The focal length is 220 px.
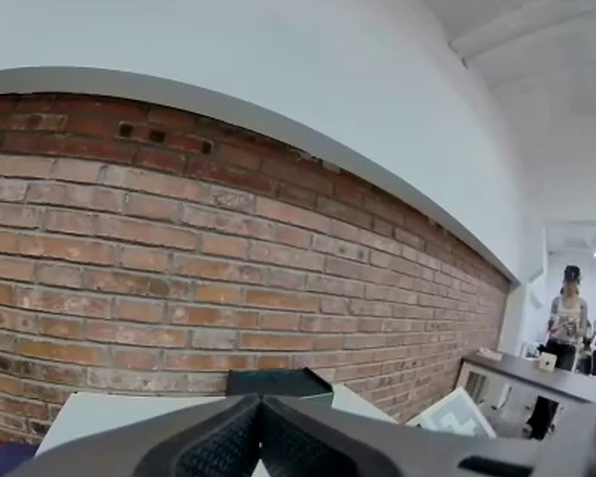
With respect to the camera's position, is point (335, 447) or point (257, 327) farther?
point (257, 327)

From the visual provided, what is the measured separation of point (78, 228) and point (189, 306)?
1.030 feet

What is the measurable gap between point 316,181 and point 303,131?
0.180m

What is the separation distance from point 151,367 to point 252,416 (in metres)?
0.501

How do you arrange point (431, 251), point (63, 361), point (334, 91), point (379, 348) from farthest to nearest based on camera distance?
point (431, 251)
point (379, 348)
point (334, 91)
point (63, 361)

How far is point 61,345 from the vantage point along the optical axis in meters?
0.295

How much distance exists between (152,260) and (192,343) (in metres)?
0.223

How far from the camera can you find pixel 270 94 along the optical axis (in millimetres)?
468

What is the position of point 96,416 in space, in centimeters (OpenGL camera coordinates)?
(-40.4, -34.8, -24.8)

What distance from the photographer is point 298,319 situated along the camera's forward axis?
61.7cm

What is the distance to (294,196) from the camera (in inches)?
25.33

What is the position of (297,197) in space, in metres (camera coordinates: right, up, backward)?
(-0.001, 0.116, -0.648)

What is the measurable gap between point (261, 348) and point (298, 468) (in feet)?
1.772

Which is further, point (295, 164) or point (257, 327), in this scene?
point (295, 164)

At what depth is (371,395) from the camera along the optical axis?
0.780 meters

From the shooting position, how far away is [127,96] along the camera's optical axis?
38.4 cm

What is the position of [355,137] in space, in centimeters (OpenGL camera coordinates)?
(15.2, 26.5, -58.9)

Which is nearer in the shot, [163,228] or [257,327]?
[163,228]

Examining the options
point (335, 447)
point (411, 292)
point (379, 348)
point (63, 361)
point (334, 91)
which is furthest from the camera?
point (411, 292)

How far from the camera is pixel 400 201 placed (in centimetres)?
90.1

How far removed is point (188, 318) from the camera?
0.461 metres

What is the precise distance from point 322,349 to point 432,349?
0.793 metres

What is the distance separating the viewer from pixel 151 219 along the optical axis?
1.454ft
